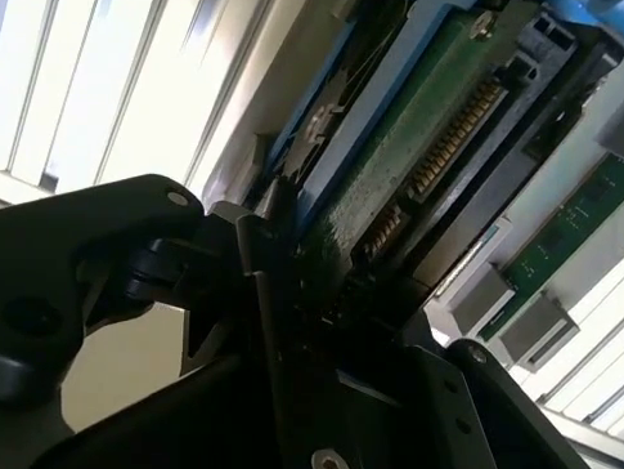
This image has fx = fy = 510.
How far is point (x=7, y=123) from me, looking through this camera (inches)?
9.4 inches

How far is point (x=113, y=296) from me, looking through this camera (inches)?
3.9 inches

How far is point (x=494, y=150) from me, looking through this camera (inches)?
3.9 inches

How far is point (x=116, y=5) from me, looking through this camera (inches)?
8.5 inches

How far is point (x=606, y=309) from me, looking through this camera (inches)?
11.5 inches

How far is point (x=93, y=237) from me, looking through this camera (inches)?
3.4 inches

